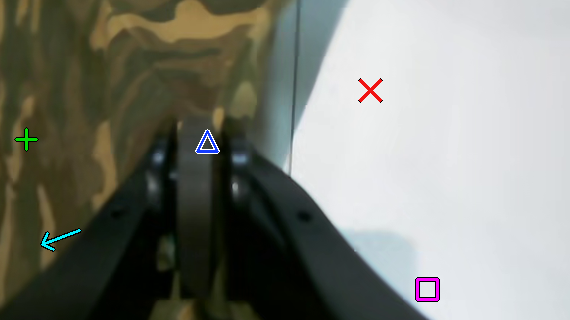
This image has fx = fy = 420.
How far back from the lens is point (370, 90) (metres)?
0.188 metres
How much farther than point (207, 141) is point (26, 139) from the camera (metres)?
0.109 metres
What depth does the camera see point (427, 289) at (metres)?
0.185 metres
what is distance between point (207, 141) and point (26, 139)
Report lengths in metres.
0.164 metres
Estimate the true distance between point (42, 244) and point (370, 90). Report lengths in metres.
0.185 metres
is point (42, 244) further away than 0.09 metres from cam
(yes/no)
yes
